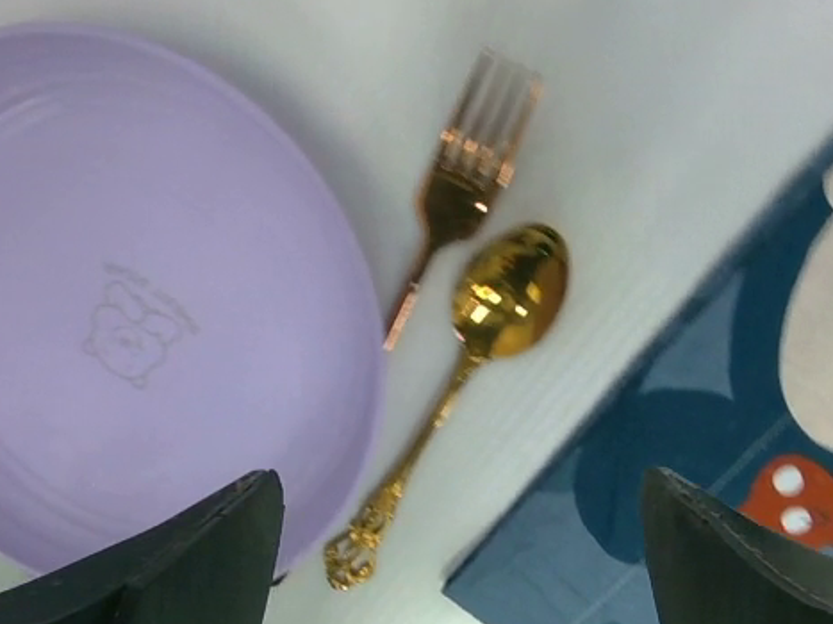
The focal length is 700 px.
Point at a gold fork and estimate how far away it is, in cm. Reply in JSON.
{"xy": [453, 186], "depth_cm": 22.1}
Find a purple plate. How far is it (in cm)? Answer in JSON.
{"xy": [90, 382], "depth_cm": 26.7}
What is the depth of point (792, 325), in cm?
22.3
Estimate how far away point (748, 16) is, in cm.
19.9
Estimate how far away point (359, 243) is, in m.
0.235
